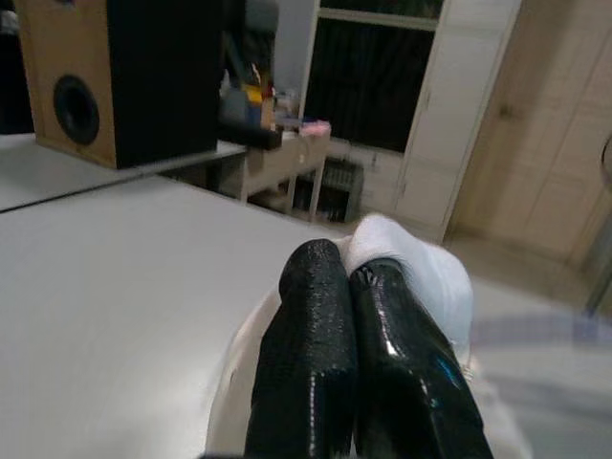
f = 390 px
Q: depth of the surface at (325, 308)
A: Depth: 2.6 in.
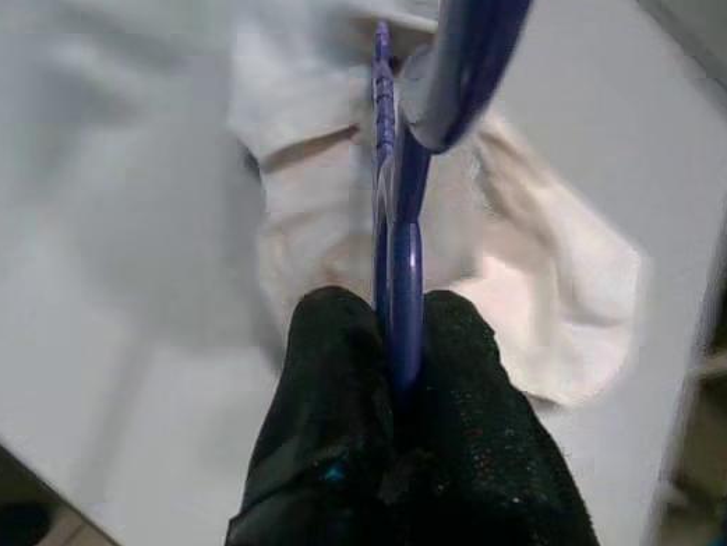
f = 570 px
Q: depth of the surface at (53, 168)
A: Depth: 10.0 in.
